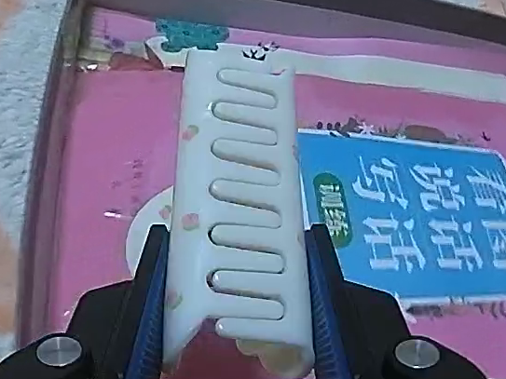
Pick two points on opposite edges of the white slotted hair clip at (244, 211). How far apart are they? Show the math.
Real size ≈ 2.7 cm
Endpoints: (172, 209), (304, 213)
Apparent size = sqrt((304 - 172)^2 + (213 - 209)^2) = 132 px
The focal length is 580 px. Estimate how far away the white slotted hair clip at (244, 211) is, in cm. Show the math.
Depth = focal length * real size / apparent size = 580 * 2.7 / 132 = 11.9 cm
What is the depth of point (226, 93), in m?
0.132
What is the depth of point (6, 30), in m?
0.252
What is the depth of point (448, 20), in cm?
31.4
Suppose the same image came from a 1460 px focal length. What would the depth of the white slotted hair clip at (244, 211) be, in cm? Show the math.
Depth = focal length * real size / apparent size = 1460 * 2.7 / 132 = 29.9 cm
